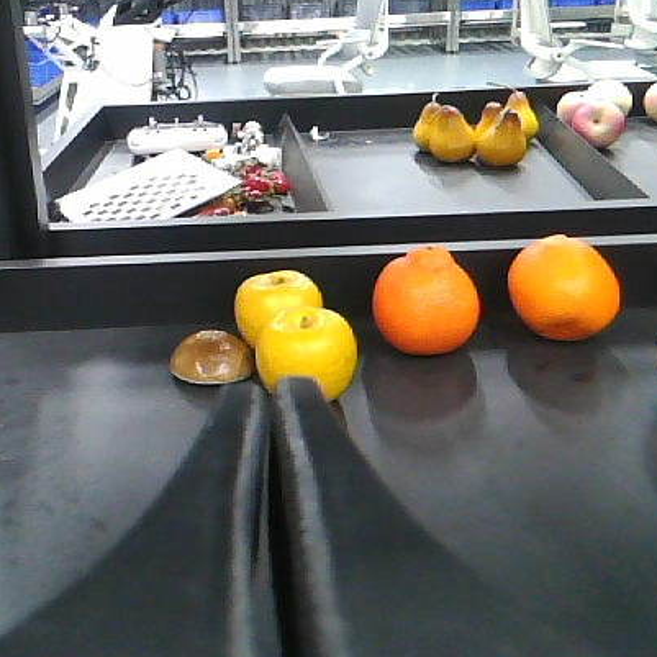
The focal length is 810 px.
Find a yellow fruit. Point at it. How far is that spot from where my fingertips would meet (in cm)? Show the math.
Where the fingertips would meet: at (271, 437), depth: about 12.0 cm
Yellow fruit: at (310, 341), depth: about 63.4 cm
Ahead = object depth - fingertip depth = 63.4 - 12.0 = 51.4 cm
Right of the fingertips: about 3.2 cm
Down from the fingertips: about 5.3 cm
Straight-line distance = sqrt(ahead^2 + right^2 + down^2) = sqrt(51.4^2 + 3.2^2 + 5.3^2) = 51.8 cm
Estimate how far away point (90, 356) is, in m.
0.751
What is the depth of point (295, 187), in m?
1.200
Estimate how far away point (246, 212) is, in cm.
113.7
